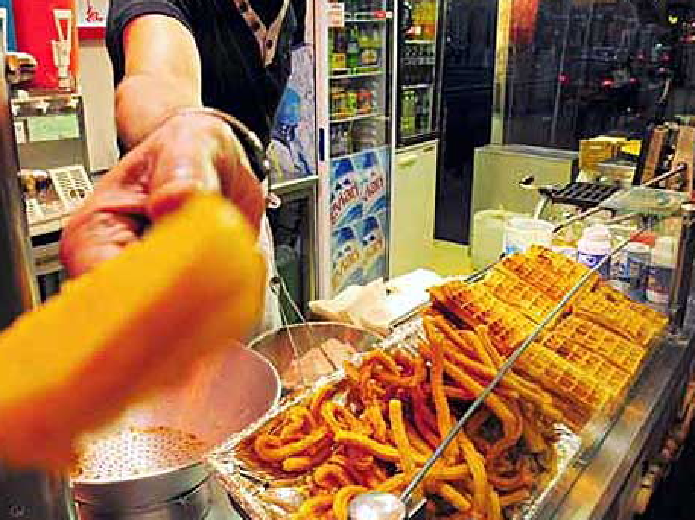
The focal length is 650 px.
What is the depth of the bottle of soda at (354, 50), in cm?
409.0
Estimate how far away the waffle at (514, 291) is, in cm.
136.1
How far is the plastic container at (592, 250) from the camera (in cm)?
175.2
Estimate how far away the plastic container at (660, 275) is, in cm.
177.7
